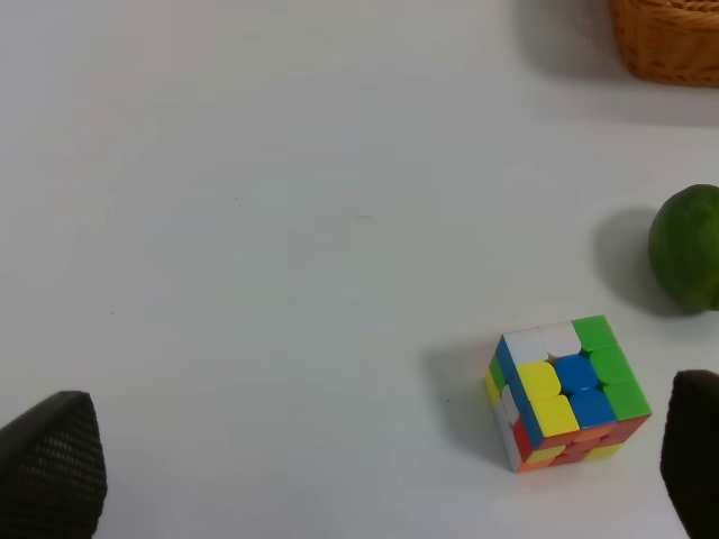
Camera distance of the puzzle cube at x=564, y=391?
27.3 cm
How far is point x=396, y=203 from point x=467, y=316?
8.1 cm
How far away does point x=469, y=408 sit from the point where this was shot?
32.9 cm
